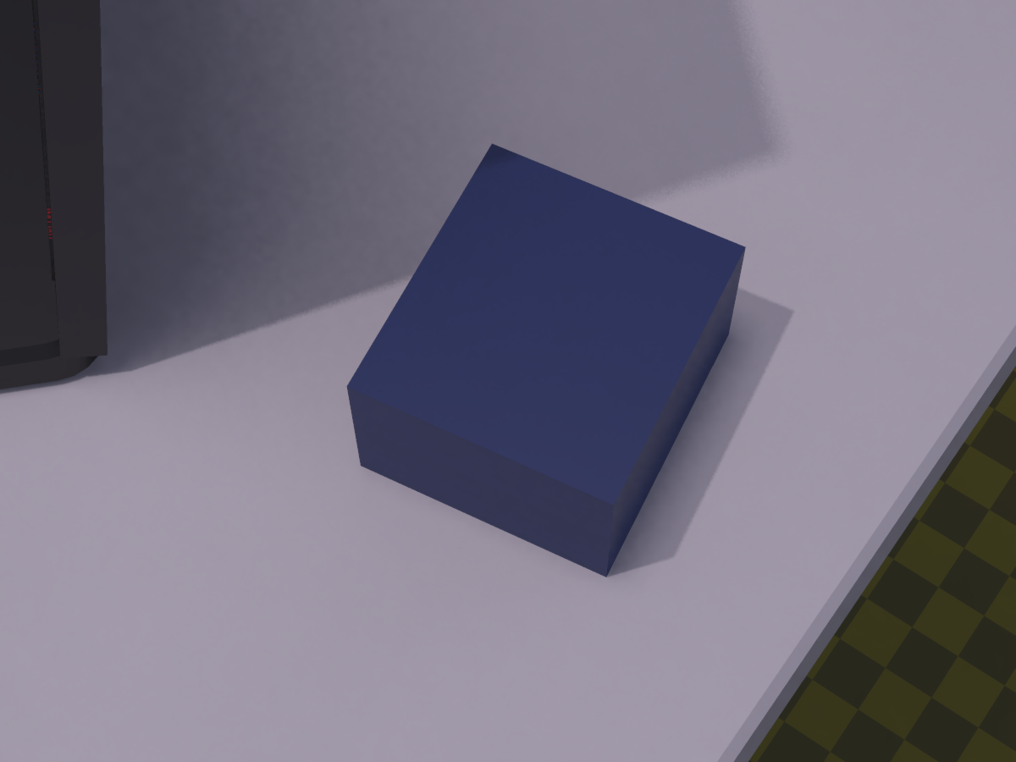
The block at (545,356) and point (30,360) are 3.6 inches apart.
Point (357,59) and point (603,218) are 3.1 inches apart.
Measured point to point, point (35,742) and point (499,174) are 4.7 inches apart.
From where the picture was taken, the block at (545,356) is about 12.3 inches away.
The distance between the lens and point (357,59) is 14.8 inches.
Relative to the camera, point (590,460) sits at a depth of 12.0 inches.
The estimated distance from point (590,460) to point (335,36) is 4.7 inches.
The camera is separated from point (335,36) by 14.9 inches.
